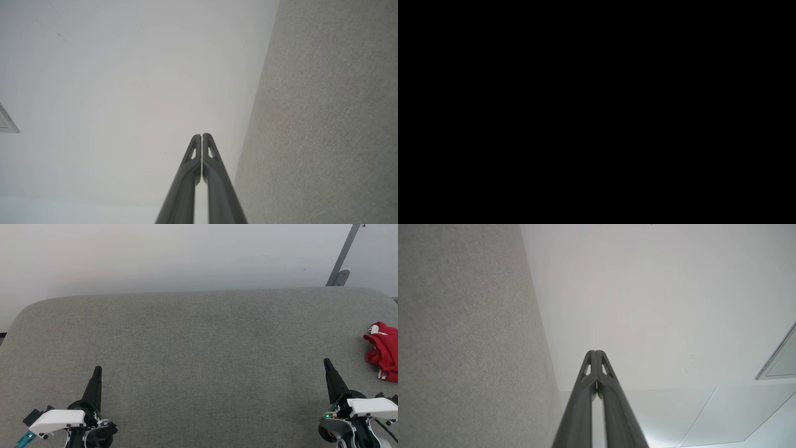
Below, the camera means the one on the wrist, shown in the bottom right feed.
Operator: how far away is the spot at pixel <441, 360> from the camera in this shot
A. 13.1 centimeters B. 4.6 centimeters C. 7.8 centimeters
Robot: A
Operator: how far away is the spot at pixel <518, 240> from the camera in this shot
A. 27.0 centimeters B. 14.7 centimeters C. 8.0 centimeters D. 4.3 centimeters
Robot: A
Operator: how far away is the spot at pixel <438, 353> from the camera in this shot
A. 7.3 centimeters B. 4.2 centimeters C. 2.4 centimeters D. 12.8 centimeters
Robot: D
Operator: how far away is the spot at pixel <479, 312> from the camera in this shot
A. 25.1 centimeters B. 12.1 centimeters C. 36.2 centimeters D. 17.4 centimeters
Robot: D
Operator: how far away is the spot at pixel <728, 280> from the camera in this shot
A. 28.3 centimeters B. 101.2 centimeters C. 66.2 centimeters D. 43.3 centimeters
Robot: D
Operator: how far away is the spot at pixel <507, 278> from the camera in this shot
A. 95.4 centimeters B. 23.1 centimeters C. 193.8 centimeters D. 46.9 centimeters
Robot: B
